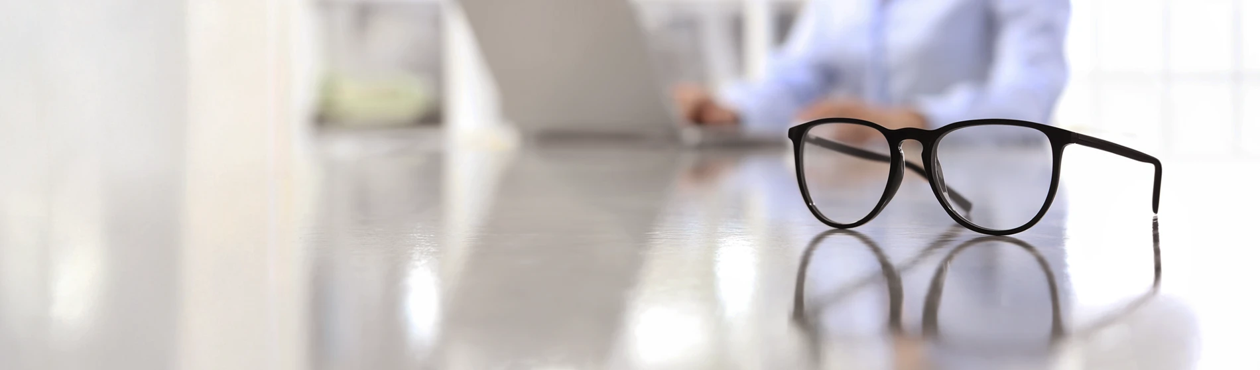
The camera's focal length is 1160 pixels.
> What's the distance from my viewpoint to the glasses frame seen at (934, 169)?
Its depth is about 48.4 centimetres.
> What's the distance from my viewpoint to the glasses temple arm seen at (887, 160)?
Its depth is about 53.5 centimetres.
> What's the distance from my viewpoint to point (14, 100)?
Its depth is about 54.7 centimetres.
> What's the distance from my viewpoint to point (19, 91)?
Its depth is about 54.8 centimetres.
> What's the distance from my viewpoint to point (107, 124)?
Its depth is about 60.2 centimetres.
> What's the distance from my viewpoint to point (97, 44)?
Its depth is about 58.3 centimetres.
